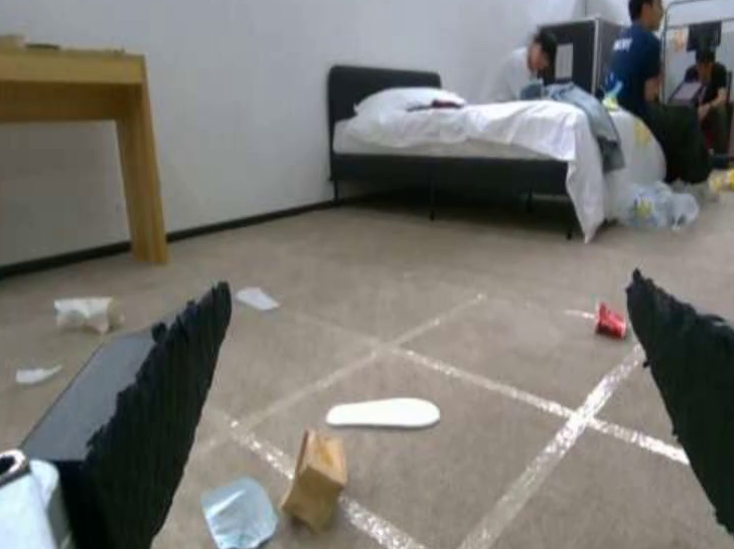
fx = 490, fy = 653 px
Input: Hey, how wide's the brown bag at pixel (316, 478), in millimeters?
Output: roughly 86 mm
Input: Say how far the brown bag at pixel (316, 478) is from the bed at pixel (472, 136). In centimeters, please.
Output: roughly 241.6 cm
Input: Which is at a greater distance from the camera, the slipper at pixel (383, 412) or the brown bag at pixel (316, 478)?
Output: the slipper
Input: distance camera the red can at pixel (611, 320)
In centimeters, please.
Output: roughly 152.0 cm
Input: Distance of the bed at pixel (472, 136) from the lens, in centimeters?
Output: roughly 295.7 cm
